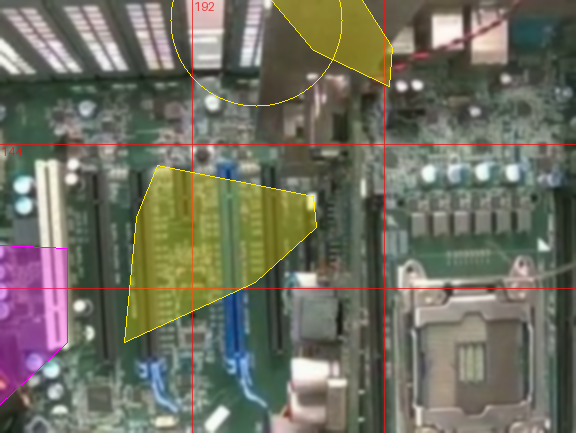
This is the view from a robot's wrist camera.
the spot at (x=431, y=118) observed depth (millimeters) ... 332
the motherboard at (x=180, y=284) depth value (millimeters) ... 315
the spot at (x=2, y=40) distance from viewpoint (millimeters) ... 254
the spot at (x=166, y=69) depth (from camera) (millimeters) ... 306
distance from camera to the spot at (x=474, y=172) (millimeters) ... 328
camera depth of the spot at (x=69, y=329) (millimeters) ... 298
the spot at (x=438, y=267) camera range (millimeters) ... 328
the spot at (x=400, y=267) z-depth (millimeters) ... 326
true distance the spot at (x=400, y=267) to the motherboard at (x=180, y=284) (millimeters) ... 106
